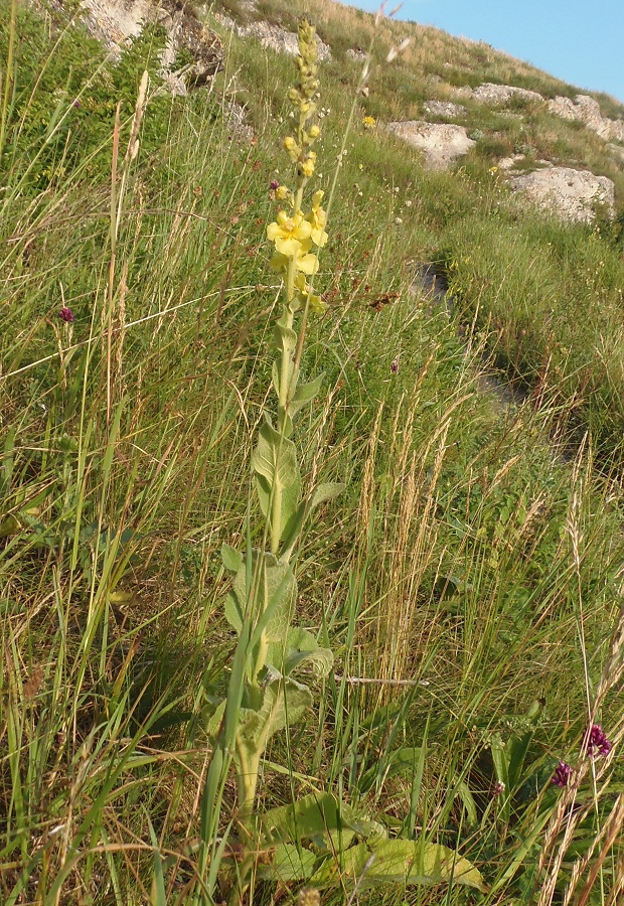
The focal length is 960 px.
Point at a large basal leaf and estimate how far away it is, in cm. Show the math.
Position in the image: (400, 866)
Endpoints: (323, 864), (478, 870)
Size in the image = √((478 − 323)² + (870 − 864)²) = 155 px
Physical size ≈ 15.0 cm
Depth = focal length × physical size ÷ size in the image = 960 × 15.0 ÷ 155 = 92.9 cm
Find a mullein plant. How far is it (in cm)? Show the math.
Position in the image: (278, 508)
Endpoints: (242, 877), (314, 31)
Size in the image = √((314 − 242)² + (877 − 31)²) = 849 px
Physical size ≈ 79.4 cm
Depth = focal length × physical size ÷ size in the image = 960 × 79.4 ÷ 849 = 89.8 cm
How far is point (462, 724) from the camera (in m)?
1.109
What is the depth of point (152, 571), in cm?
123.0
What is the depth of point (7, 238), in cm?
138.5
